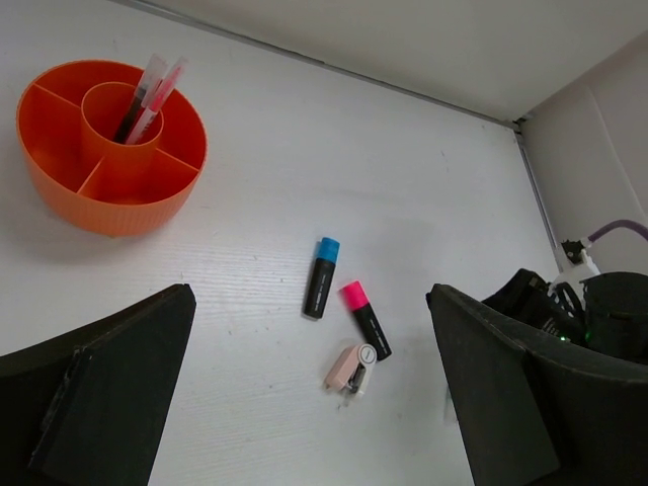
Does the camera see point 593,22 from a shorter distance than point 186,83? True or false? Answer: False
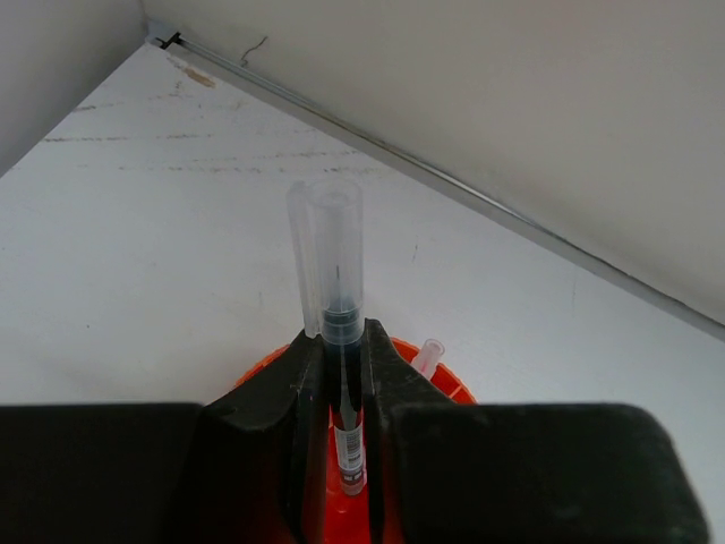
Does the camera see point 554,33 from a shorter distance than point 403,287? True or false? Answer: True
